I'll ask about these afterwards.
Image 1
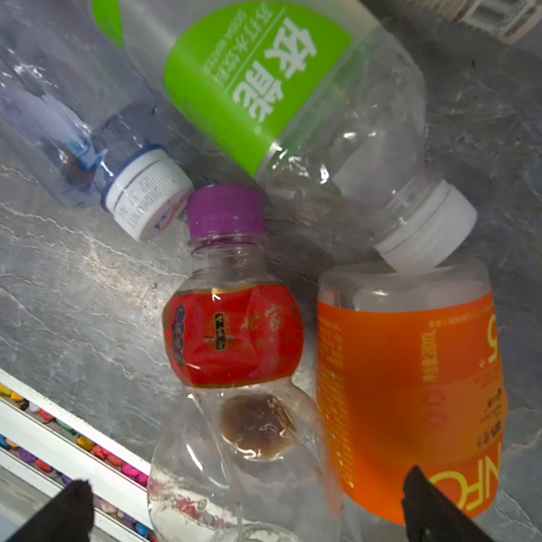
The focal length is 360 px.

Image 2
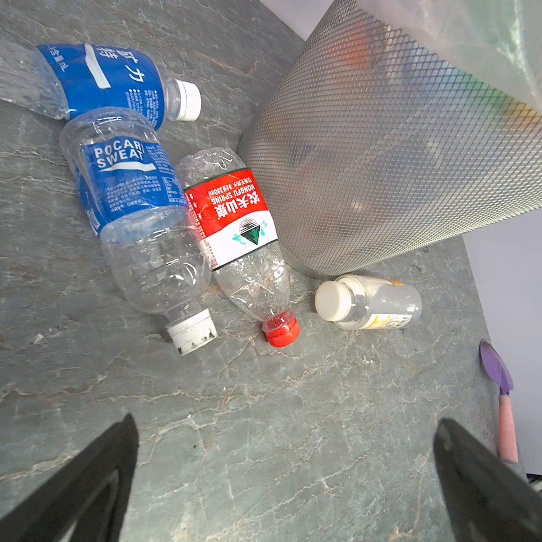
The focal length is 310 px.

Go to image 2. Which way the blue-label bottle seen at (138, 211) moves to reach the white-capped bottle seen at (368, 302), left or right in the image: right.
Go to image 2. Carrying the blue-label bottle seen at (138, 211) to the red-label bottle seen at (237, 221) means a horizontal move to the right in the frame.
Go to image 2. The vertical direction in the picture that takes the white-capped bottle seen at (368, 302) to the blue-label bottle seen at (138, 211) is up.
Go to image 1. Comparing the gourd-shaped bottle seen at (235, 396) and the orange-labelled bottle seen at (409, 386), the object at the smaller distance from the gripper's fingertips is the gourd-shaped bottle.
